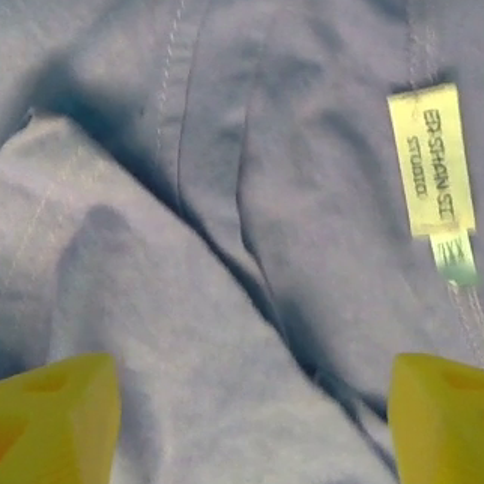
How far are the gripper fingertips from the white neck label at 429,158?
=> ~8.4 centimeters.
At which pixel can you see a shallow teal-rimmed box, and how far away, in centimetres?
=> Not in view.
